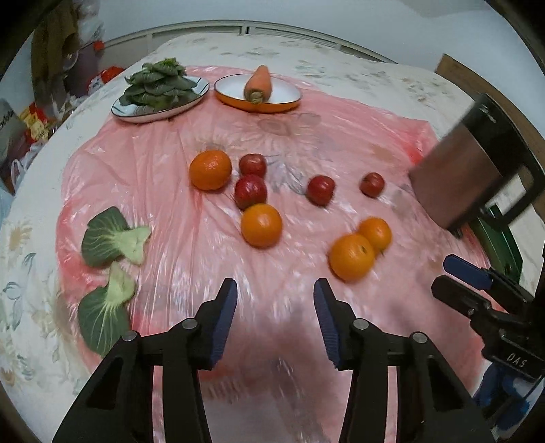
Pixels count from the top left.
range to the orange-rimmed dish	33.5 cm
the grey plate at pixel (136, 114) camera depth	24.0 cm
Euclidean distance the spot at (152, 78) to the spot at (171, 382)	35.0 cm
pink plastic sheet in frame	Yes
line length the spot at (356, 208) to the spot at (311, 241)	8.0 cm
